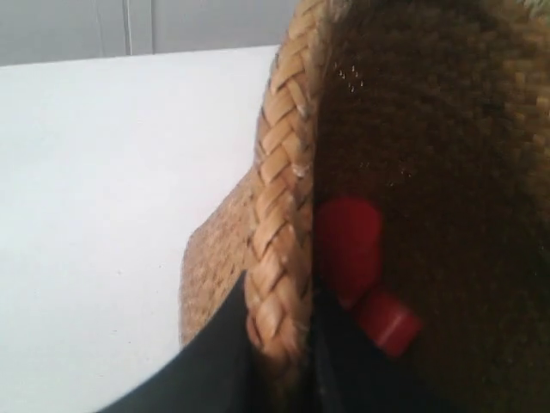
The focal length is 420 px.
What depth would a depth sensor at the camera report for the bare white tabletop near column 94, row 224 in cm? About 45.9 cm
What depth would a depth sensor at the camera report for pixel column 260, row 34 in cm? About 83.4 cm
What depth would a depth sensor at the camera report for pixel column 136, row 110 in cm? About 59.3 cm
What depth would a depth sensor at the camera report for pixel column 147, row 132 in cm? About 56.9 cm
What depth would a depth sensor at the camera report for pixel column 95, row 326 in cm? About 39.0 cm
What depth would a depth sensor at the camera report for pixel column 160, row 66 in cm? About 67.2 cm
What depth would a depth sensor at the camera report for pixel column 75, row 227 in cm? About 45.2 cm
